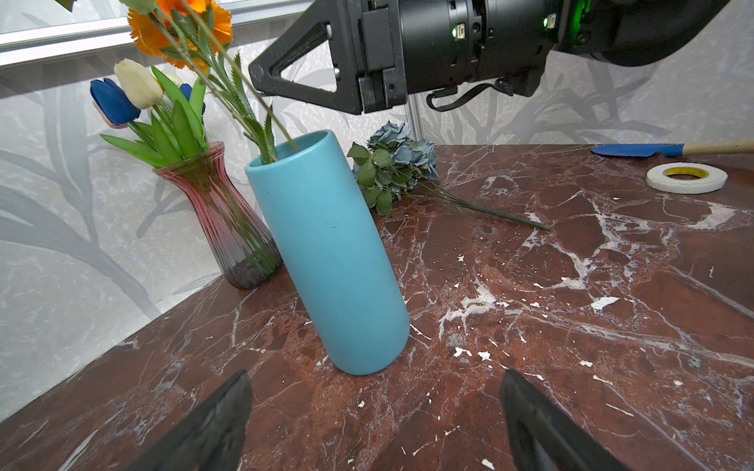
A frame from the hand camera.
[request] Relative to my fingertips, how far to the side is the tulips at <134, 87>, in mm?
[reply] Looks like 260 millimetres to the left.
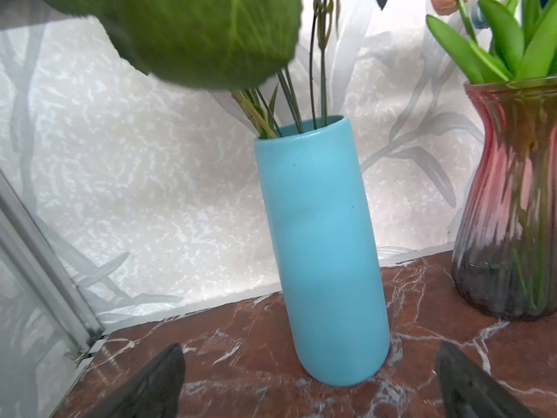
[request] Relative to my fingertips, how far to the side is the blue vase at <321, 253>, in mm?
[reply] Looks like 11 millimetres to the right.
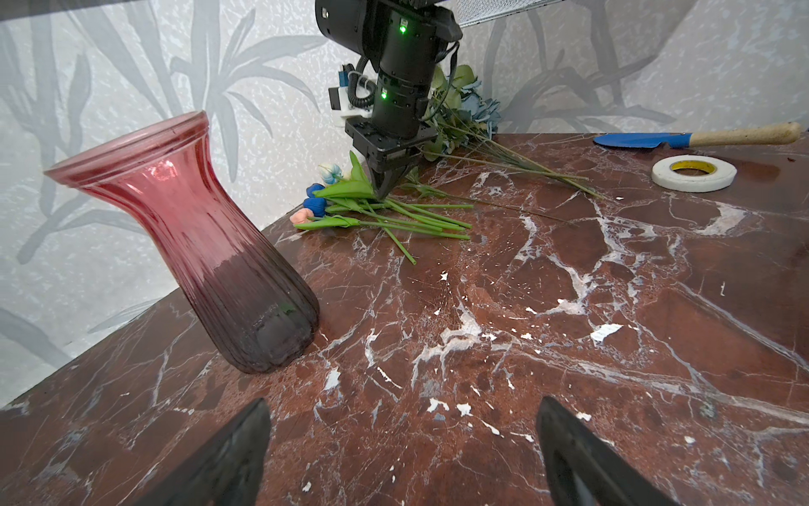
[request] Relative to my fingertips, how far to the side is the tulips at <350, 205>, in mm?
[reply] Looks like 85 millimetres to the left.
